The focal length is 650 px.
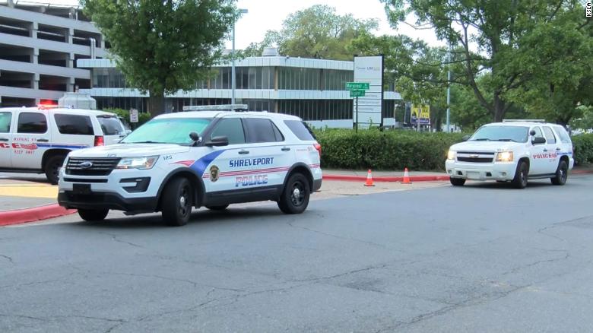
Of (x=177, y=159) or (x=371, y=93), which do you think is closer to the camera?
(x=177, y=159)

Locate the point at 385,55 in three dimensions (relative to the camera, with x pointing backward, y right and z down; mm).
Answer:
(-28422, 3893, -4821)

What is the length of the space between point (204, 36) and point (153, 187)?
682 inches

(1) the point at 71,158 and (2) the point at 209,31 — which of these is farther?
(2) the point at 209,31

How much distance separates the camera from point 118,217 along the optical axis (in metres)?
11.4

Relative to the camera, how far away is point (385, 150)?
2342 cm

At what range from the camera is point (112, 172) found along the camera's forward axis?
31.1ft

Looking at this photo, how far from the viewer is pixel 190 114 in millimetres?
11234

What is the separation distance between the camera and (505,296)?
6.56 m

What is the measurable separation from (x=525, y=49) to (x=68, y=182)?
20.6m

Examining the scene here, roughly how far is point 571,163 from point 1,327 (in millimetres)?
19748

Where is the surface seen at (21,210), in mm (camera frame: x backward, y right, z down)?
(-10844, -4570, 727)

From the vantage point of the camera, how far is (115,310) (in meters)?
5.63

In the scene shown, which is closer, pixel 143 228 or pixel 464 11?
pixel 143 228

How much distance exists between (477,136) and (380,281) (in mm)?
13586

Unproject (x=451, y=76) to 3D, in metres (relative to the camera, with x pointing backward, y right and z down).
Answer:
(-32.06, 7.64, -4.43)

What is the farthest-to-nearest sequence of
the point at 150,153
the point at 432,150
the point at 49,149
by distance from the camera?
1. the point at 432,150
2. the point at 49,149
3. the point at 150,153

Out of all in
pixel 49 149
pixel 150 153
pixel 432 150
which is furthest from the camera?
pixel 432 150

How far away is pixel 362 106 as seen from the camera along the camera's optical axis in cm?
2569

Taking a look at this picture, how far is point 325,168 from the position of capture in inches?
934

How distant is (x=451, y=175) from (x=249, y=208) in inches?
312

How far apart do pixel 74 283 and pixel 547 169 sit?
1678 centimetres

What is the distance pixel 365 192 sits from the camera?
681 inches
